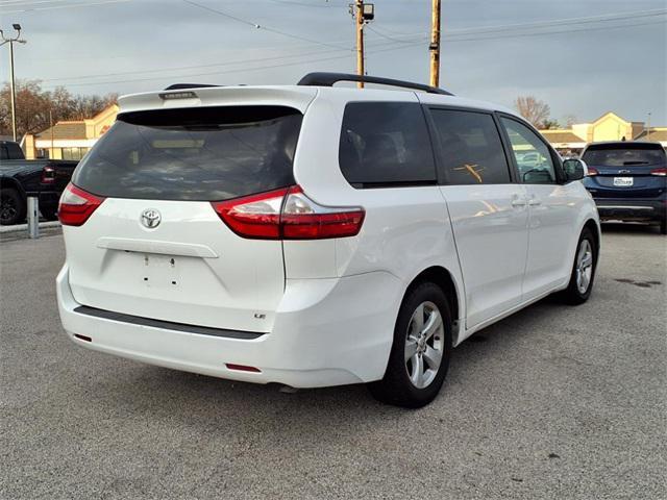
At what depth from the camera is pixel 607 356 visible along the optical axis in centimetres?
461

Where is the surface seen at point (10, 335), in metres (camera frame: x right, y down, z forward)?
(-2.65, 0.71, 5.13)

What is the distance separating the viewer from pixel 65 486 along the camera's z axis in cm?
282

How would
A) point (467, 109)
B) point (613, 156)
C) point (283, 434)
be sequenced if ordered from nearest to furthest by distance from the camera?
point (283, 434), point (467, 109), point (613, 156)

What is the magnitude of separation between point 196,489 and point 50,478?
2.30 ft

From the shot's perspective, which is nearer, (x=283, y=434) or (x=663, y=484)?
(x=663, y=484)

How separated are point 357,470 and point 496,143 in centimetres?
270

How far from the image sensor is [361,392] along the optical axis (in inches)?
153

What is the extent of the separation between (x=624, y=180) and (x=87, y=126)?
228 feet

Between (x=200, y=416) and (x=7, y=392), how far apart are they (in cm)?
133

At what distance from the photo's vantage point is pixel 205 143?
3.15 m

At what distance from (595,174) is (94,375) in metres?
10.2

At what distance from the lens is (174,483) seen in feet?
9.31

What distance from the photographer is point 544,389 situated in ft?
13.0

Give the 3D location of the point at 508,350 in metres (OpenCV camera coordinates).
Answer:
(1.33, 0.76, 4.75)

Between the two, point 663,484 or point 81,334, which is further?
point 81,334

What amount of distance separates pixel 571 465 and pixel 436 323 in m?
1.07

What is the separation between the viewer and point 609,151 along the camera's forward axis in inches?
469

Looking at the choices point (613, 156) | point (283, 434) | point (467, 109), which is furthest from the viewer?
point (613, 156)

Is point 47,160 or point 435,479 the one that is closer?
point 435,479

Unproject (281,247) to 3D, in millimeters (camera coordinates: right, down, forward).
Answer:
(-237, -12, 2873)

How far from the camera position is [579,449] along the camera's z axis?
3145 mm

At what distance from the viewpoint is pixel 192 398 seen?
3828mm
